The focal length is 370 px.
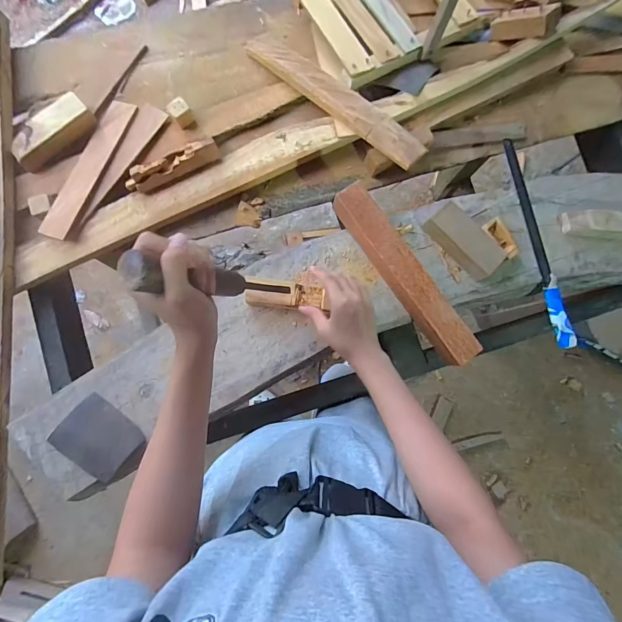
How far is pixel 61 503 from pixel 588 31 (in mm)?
1794

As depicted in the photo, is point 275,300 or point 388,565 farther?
point 275,300

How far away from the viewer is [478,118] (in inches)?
26.30

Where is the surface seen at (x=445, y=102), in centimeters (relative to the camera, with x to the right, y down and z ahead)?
(23.5, -36.2, 65.4)

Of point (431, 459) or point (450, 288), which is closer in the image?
point (431, 459)

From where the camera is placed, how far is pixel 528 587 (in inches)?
9.36

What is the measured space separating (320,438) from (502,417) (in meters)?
1.099

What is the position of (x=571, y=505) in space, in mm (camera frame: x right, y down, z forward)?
(928, 695, 1282)

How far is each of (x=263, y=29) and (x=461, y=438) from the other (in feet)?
4.192

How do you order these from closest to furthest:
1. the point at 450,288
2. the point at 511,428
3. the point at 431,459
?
1. the point at 431,459
2. the point at 450,288
3. the point at 511,428

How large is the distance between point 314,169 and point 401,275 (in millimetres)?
272

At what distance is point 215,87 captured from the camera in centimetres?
65.2

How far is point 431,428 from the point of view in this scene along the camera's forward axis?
377 mm

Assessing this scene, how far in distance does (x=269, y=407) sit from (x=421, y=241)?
0.366 metres

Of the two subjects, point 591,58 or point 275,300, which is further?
point 591,58

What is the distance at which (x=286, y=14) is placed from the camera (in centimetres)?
68.5

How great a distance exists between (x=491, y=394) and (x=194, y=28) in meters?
1.301

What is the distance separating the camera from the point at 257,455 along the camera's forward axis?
1.363ft

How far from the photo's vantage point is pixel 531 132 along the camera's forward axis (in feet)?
2.172

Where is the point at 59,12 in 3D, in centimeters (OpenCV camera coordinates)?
(-96.5, -114.5, 144.6)

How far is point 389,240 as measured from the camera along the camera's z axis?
1.674 ft

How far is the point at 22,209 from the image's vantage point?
1.916 feet

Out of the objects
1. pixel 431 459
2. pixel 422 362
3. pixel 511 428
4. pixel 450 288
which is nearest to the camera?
pixel 431 459
